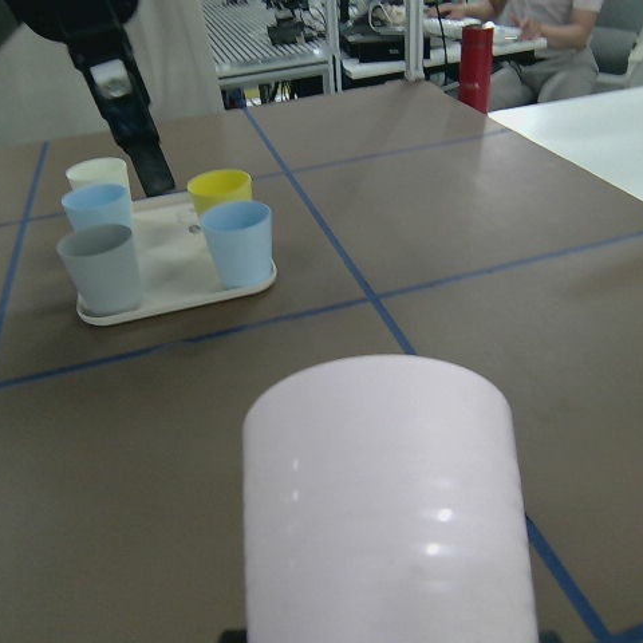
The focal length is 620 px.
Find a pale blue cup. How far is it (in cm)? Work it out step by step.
Position in the image: (236, 227)
Opposite edges: (236, 201), (236, 287)
Size in pixels = 287 - 201 = 86 px
True size ~ 9.1 cm
Depth = focal length * true size / size in pixels = 620 * 9.1 / 86 = 65.6 cm
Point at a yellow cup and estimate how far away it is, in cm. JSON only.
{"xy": [219, 186], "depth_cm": 73.2}
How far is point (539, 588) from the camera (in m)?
0.382
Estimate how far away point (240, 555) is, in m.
0.417
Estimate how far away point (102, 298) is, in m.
0.648
